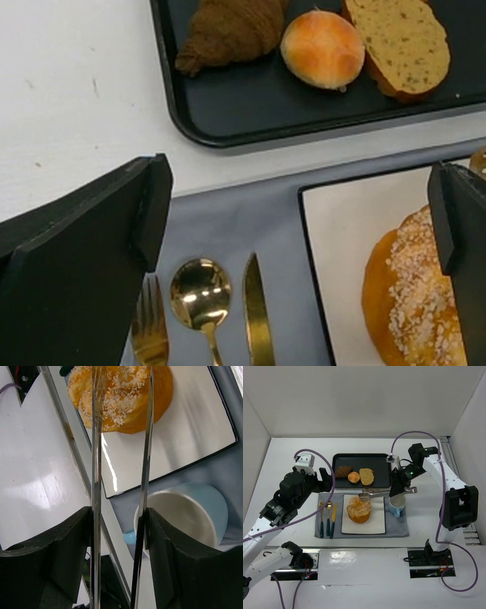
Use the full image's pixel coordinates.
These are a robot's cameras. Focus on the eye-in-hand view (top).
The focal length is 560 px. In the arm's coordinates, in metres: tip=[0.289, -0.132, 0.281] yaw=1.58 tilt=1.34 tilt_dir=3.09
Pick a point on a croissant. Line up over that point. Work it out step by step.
Croissant: pixel (236, 17)
Where the gripper would land: (225, 297)
Gap right in the picture ~ -0.009 m
Gap up in the picture ~ 0.197 m
Picture right, in the arm's axes = (cos(yaw), sin(yaw)) = (cos(1.58), sin(1.58)) = (-0.009, 1.000)
Picture up, in the arm's axes = (-sin(yaw), cos(yaw)) = (-1.000, -0.009)
Move = gap right * picture right + gap up * picture up = -0.009 * (-0.009, 1.000) + 0.197 * (-1.000, -0.009) = (-0.197, -0.011) m
Goal = tip + move = (0.289, -0.132) + (-0.197, -0.011) = (0.092, -0.143) m
Distance to move = sqrt((-0.197)**2 + (-0.011)**2) = 0.197 m
Lined up before the move (within 0.02 m)? 0.197 >= 0.02, so no
